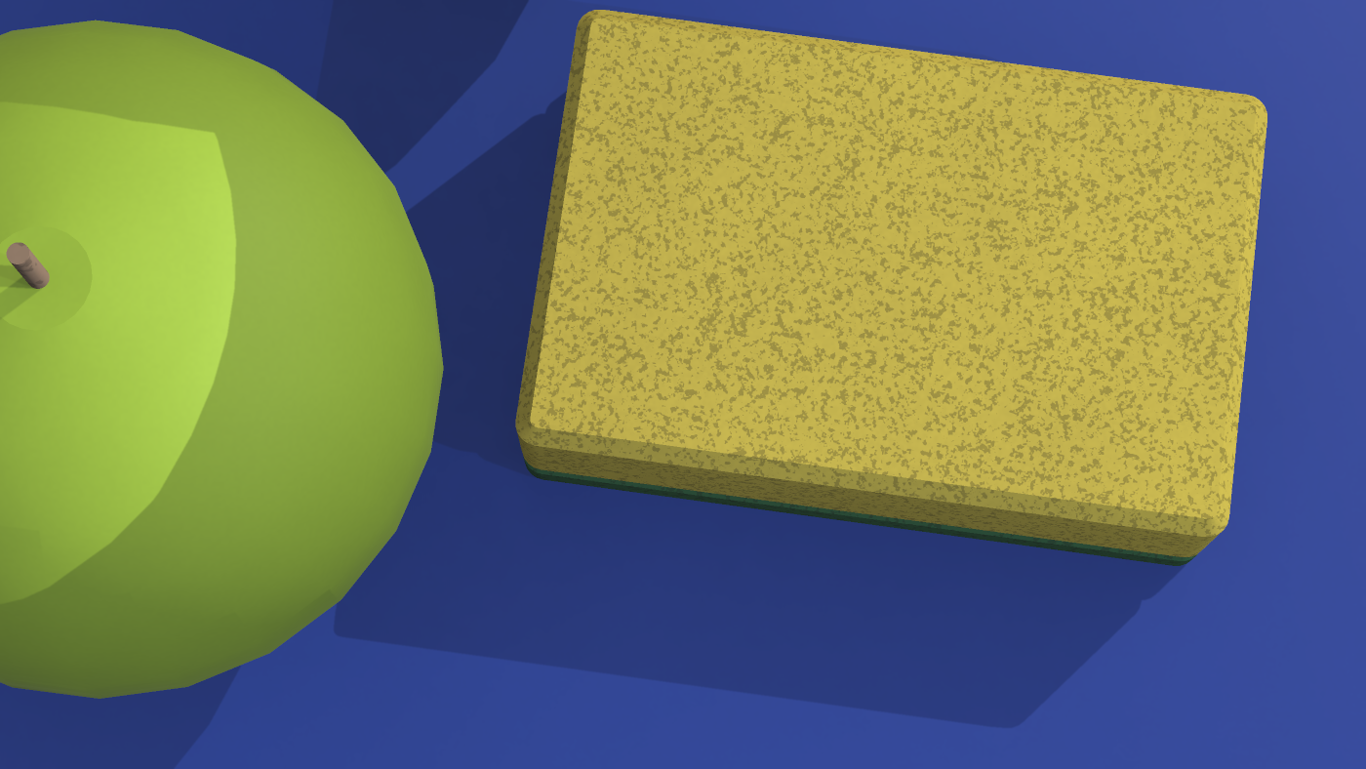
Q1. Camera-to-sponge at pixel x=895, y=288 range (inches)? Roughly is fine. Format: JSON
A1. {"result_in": 15}

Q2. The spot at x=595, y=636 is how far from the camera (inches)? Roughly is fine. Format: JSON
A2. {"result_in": 15}

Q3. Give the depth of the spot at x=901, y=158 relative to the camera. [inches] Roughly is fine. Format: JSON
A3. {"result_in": 15}

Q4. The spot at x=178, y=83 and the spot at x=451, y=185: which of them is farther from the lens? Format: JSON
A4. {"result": "spot at x=451, y=185"}

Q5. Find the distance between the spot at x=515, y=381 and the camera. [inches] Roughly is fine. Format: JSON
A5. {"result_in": 16}

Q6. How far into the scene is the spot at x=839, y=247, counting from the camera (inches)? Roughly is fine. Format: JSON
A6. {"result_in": 15}

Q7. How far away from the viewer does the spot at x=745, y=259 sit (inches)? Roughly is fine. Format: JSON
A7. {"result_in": 15}

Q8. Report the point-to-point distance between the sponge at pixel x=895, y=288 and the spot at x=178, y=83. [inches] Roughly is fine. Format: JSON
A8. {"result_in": 4}

